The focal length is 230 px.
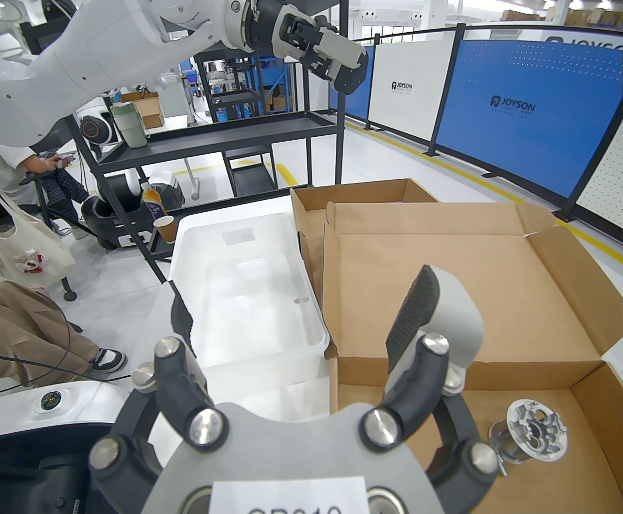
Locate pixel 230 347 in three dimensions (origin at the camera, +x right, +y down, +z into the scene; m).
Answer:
(-0.107, 0.141, 0.345)

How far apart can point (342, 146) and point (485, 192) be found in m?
1.560

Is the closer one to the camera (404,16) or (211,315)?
(211,315)

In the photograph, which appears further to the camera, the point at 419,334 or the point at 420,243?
the point at 420,243

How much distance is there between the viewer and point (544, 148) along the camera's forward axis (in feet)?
4.725

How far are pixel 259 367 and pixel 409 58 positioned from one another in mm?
2749

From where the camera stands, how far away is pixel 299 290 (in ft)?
1.372

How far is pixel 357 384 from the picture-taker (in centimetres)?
28.8

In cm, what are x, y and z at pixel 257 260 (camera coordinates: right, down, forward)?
(-9.6, 2.1, 48.5)

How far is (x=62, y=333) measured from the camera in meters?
0.737

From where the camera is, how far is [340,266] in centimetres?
34.4

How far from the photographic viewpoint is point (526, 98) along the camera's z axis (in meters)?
1.409

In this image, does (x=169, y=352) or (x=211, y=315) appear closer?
(x=169, y=352)

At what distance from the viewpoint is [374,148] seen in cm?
249.9

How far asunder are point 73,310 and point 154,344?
5.368 feet

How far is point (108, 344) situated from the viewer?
1044mm

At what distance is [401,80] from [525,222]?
8.145 feet

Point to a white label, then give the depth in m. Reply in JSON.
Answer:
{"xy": [292, 497], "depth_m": 0.046}
